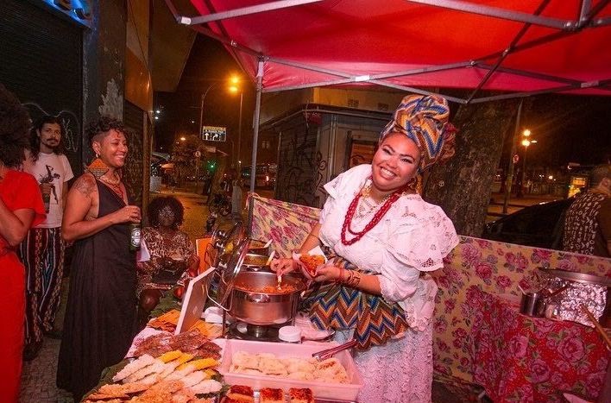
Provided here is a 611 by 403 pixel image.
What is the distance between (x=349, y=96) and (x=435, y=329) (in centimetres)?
1069

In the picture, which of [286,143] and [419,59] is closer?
[419,59]

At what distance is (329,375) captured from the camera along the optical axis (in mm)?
1786

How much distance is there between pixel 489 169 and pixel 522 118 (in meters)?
19.2

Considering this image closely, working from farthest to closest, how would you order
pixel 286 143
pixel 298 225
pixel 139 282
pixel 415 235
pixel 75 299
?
pixel 286 143
pixel 298 225
pixel 139 282
pixel 75 299
pixel 415 235

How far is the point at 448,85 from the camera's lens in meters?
4.39

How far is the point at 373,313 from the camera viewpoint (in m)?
2.14

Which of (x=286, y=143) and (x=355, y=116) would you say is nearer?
(x=355, y=116)

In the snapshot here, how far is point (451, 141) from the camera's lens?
7.58 feet

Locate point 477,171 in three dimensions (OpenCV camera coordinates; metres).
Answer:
(3.53, -0.62, 7.03)

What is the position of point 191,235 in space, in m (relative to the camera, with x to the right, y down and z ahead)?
(-3.89, 1.14, 11.66)

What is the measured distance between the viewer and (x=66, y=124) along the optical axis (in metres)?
6.03

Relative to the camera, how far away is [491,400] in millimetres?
3977

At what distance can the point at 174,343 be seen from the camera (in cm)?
192

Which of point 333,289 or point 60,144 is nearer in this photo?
point 333,289

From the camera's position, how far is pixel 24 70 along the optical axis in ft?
17.1

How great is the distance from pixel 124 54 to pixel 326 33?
6183 millimetres

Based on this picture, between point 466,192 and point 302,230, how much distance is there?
13.8 feet

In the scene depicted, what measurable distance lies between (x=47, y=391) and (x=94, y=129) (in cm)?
268

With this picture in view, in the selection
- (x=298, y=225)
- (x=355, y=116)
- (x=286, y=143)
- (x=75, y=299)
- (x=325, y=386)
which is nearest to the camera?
(x=325, y=386)

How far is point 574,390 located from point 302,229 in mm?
3182

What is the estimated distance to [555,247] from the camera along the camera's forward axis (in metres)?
6.61

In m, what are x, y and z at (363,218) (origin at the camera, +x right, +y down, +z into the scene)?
(0.38, 0.11, 2.25)
